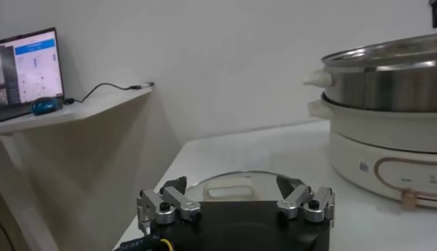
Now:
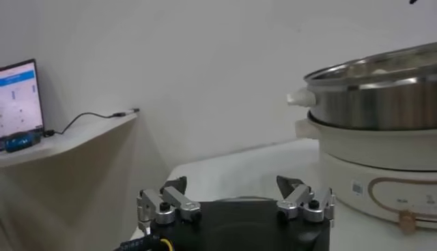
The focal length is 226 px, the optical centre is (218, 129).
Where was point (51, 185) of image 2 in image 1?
[68, 152]
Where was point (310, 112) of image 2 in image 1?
[324, 93]
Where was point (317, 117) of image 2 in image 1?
[331, 98]
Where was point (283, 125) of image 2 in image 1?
[294, 108]
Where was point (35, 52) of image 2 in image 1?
[53, 20]
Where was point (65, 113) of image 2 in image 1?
[82, 83]
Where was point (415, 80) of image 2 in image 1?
[433, 63]
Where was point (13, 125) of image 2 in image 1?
[35, 92]
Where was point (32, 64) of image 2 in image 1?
[52, 33]
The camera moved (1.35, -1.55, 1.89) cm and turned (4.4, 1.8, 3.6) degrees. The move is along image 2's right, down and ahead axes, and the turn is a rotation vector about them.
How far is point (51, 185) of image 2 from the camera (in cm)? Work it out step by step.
In image 1: (68, 152)
Lens distortion: small
Corrected for the turn = (68, 152) rotated by (-4.4, -1.8, -3.6) degrees = (58, 180)
Disparity in x = 58 - 51 = 7 px, too small to triangulate
Estimated depth ≈ 85.3 cm
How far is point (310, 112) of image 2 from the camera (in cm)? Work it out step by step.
In image 1: (324, 93)
Lens distortion: small
Corrected for the turn = (324, 93) rotated by (-4.4, -1.8, -3.6) degrees = (313, 105)
Disparity in y = 105 - 112 = -7 px, too small to triangulate
Estimated depth ≈ 41.7 cm
